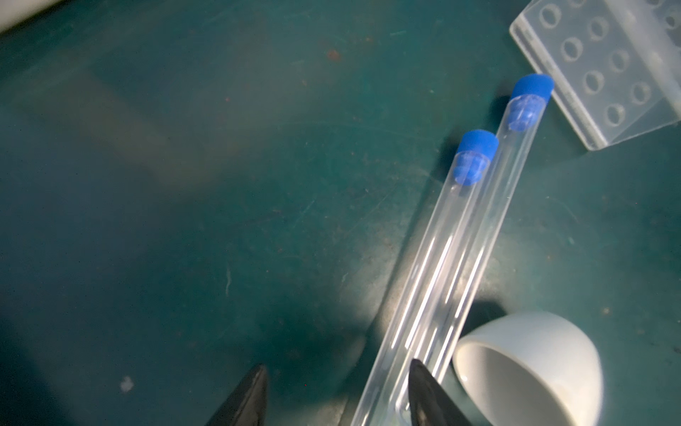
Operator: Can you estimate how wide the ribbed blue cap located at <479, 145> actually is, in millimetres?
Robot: 14 mm.
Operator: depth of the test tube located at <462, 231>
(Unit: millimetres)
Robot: 114 mm.
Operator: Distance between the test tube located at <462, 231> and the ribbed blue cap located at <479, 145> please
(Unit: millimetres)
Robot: 36 mm.
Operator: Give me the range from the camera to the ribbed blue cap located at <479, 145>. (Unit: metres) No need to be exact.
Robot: 0.10 m.
